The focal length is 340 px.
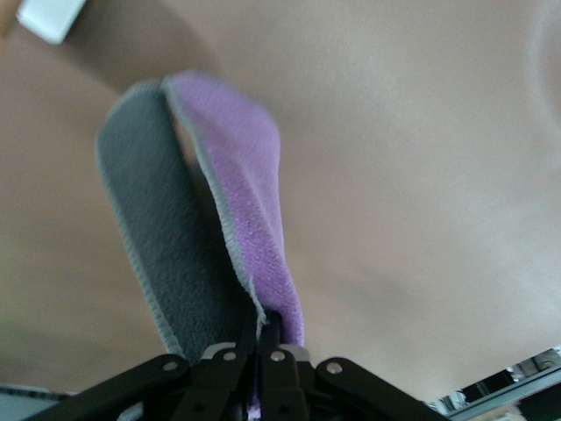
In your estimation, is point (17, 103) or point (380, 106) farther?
point (380, 106)

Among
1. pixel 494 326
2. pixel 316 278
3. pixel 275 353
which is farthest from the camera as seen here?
pixel 494 326

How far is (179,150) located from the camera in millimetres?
213

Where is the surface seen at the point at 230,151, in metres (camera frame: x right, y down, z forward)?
(-0.031, -0.036, 0.197)

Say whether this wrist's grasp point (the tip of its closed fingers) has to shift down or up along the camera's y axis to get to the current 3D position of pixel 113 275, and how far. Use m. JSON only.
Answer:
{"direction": "down", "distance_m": 0.038}

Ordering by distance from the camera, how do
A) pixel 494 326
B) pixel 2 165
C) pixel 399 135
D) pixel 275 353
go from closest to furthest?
pixel 275 353
pixel 2 165
pixel 399 135
pixel 494 326

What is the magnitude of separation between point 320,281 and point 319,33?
0.46 m

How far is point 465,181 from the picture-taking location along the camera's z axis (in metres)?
0.58

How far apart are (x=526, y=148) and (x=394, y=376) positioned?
89.9 centimetres

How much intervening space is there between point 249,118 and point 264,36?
0.14 meters

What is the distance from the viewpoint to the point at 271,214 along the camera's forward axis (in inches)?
6.97

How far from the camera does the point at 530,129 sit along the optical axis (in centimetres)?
52.7

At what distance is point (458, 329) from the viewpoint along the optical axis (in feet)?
3.26

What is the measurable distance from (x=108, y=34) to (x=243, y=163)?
0.814 feet

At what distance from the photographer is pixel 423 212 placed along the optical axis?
608 millimetres

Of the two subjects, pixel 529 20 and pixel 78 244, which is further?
pixel 78 244

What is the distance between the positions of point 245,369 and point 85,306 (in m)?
0.58

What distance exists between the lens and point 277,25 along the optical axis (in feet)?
1.17

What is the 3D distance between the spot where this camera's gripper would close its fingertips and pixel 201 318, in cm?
3.3

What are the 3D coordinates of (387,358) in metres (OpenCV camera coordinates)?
(0.320, 0.441, 1.035)

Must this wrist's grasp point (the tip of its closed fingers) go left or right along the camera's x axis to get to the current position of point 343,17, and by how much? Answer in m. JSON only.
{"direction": "right", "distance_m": 0.075}

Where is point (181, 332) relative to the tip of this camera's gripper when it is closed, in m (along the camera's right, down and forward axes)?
(-0.039, -0.005, 0.000)

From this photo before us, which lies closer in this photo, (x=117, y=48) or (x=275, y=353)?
(x=275, y=353)

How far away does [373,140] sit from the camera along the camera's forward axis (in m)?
0.48

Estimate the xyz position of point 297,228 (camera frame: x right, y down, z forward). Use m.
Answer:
(0.024, 0.024, 0.567)

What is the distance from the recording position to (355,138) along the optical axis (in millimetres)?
471

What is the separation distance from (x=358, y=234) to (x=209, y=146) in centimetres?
46.5
